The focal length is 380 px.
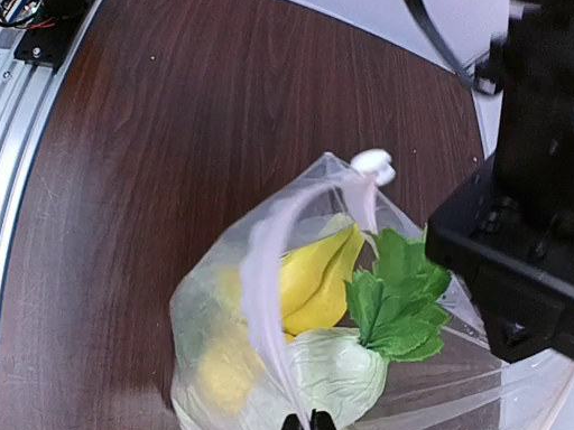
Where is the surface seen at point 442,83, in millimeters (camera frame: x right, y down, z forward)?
(301, -260, 672)

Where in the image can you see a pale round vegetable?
[334,368]

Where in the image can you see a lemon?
(222,368)

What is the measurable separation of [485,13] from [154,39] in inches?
23.84

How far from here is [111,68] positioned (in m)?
0.420

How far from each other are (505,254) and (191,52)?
1.570 ft

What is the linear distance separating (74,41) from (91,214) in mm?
239

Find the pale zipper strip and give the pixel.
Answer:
(272, 296)

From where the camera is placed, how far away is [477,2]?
1.907 ft

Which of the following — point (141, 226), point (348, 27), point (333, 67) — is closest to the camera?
point (141, 226)

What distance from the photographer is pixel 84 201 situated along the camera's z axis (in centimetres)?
36.6

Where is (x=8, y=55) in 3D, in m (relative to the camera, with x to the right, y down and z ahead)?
(-0.354, -0.203, 0.364)

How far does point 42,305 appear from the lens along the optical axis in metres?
0.319

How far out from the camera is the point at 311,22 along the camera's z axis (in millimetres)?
577

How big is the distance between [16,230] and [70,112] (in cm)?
14.8

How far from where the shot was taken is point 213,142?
44.5 centimetres

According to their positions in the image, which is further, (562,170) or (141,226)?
(141,226)

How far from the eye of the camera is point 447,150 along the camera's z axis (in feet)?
2.015

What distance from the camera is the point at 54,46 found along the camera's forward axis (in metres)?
0.384

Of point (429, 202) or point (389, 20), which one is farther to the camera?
point (389, 20)
